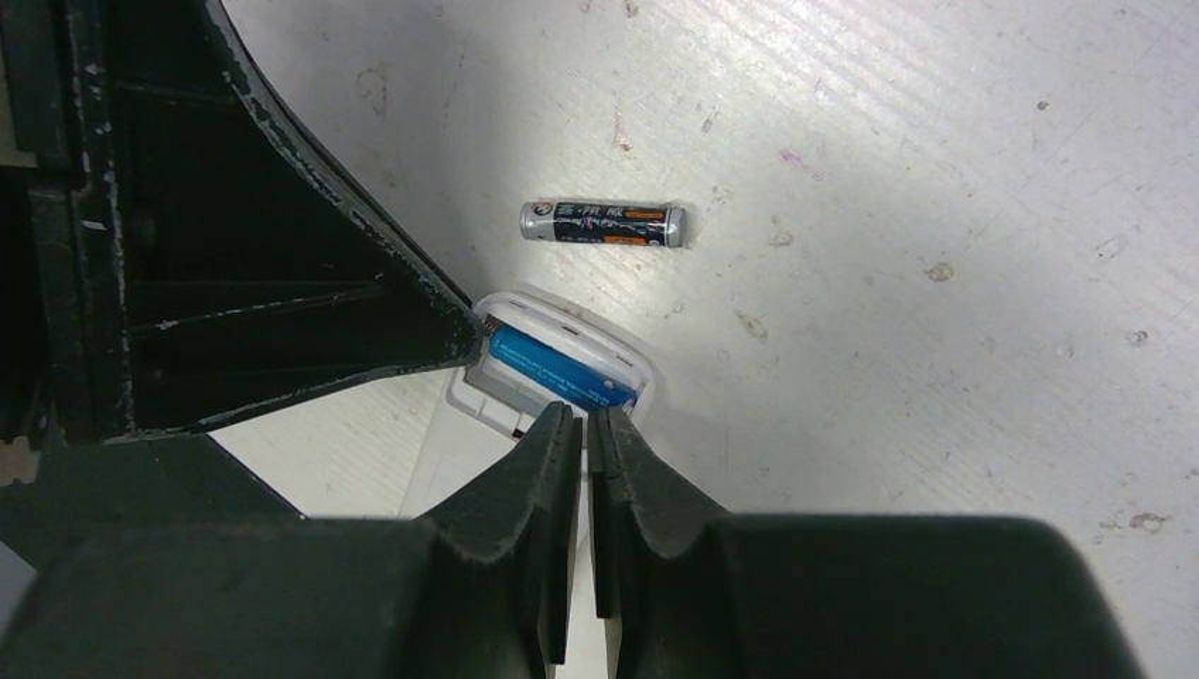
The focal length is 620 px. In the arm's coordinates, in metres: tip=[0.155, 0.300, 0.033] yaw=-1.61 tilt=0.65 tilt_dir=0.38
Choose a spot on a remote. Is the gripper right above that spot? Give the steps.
Remote: at (566, 316)
Going straight down, the gripper lands at: (597, 395)
Gap right in the image: about -0.012 m
Gap up in the image: about 0.018 m
Image right, in the arm's axes = (cos(yaw), sin(yaw)) = (cos(-1.61), sin(-1.61)) = (-0.039, -0.999)
Image up, in the arm's axes = (-sin(yaw), cos(yaw)) = (0.999, -0.039)
Move = gap right * image right + gap up * image up = -0.012 * (-0.039, -0.999) + 0.018 * (0.999, -0.039) = (0.018, 0.011) m
New position = tip + move = (0.155, 0.300) + (0.018, 0.011) = (0.173, 0.311) m
Distance to move = sqrt(0.018^2 + 0.011^2) = 0.021 m
Lined up (within 0.02 m)? 0.021 >= 0.02, so no
